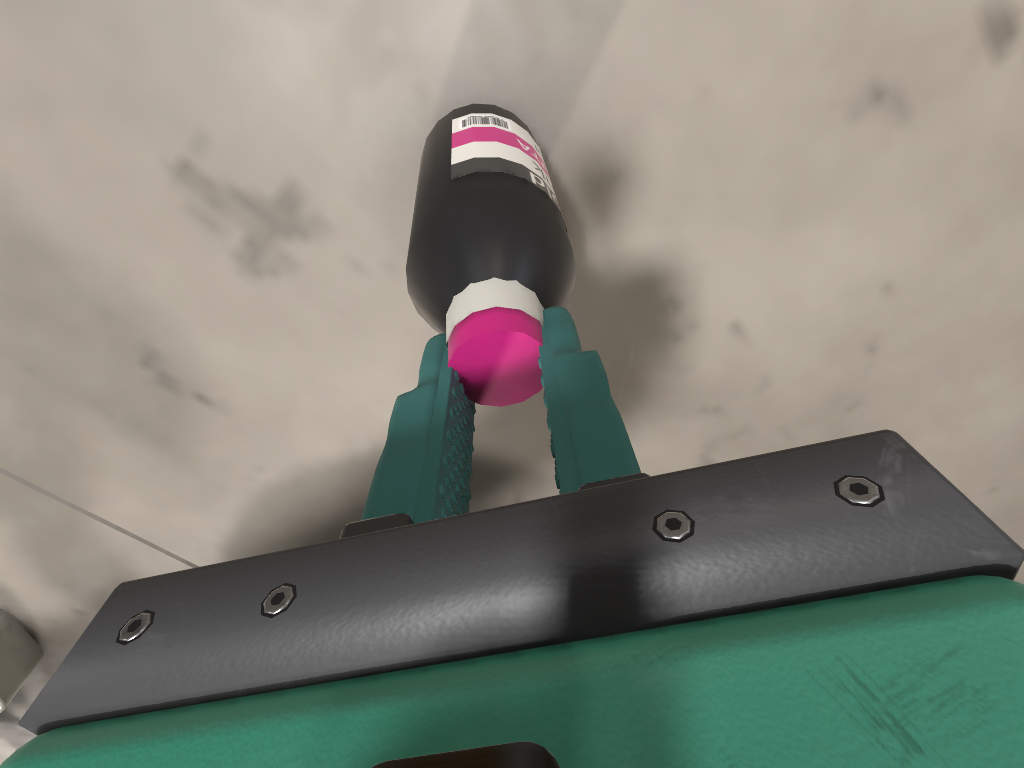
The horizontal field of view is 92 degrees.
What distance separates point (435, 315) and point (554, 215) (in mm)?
49

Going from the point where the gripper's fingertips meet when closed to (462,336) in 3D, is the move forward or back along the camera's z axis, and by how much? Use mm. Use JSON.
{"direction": "back", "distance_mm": 25}

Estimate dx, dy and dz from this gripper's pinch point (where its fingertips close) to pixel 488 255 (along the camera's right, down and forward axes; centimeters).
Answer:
(-0.4, -2.5, -1.3)

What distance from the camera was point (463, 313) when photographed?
133mm

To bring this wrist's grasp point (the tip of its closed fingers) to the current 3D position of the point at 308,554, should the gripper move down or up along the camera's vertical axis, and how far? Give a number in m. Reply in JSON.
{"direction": "down", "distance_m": 0.035}

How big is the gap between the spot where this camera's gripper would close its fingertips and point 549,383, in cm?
4.3

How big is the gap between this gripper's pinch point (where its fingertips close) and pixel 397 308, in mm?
145

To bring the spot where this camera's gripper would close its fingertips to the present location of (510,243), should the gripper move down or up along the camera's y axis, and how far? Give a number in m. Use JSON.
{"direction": "up", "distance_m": 0.029}

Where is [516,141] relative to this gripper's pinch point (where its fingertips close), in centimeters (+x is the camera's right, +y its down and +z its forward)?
(0.4, -8.0, 3.3)

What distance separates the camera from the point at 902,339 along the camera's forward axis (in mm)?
300

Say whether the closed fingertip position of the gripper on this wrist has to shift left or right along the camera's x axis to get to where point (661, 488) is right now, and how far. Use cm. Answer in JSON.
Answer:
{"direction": "right", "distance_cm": 2.2}

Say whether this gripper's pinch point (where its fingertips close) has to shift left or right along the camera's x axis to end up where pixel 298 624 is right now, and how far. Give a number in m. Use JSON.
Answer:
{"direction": "left", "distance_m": 0.023}

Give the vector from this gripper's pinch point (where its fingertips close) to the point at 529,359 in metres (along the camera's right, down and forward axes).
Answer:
(0.007, 0.004, -0.022)

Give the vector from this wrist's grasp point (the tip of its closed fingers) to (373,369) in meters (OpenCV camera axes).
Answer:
(-0.081, 0.002, 0.148)

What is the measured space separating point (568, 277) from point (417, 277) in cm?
4.8

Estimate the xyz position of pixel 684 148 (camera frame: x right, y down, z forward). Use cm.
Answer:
(8.3, -11.3, 23.8)

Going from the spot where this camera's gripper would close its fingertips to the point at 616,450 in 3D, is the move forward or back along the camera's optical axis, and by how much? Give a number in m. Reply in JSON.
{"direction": "back", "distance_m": 0.064}

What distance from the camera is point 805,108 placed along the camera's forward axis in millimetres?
230

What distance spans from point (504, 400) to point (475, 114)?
0.128 metres

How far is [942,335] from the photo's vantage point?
299 mm
